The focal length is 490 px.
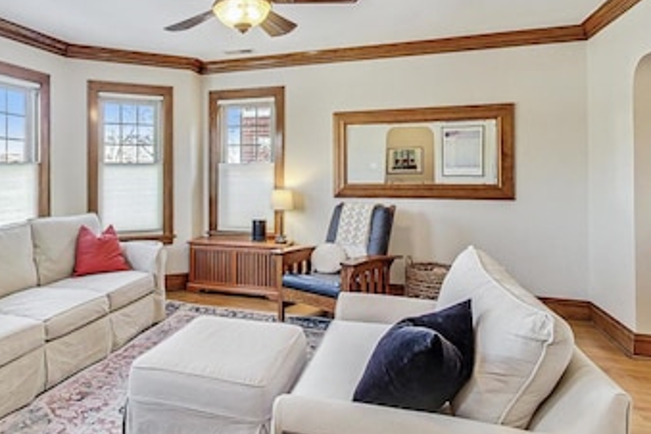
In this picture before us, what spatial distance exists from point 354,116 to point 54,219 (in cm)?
303

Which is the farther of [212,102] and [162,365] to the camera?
[212,102]

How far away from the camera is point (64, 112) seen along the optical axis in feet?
14.7

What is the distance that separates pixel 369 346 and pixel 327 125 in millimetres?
3173

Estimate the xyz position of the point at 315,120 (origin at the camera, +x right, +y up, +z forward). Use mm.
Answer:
(-151, 1023, 5175)

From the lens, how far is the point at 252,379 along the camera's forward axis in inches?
79.5

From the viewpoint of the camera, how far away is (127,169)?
493 cm

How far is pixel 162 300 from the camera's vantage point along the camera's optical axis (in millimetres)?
4072

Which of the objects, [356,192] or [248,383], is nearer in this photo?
[248,383]

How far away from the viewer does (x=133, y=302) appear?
11.9ft

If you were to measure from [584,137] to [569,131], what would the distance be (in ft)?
0.42

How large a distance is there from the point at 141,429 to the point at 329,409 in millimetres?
1048

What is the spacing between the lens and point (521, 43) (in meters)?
4.74

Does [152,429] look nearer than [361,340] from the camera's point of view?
Yes

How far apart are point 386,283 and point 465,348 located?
2.81 meters

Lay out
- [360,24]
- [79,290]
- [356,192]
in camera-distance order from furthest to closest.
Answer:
[356,192] → [360,24] → [79,290]

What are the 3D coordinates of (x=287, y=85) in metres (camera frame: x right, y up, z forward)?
(-0.46, 1.41, 5.22)

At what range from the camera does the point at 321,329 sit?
4.09 m

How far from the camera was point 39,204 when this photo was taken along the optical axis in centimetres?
422

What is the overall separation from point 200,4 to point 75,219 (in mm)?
2075

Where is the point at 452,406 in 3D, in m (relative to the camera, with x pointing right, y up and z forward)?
(0.37, -0.59, 1.65)

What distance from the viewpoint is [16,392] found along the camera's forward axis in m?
2.42

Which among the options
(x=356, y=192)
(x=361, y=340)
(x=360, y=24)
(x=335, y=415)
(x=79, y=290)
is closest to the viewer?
(x=335, y=415)
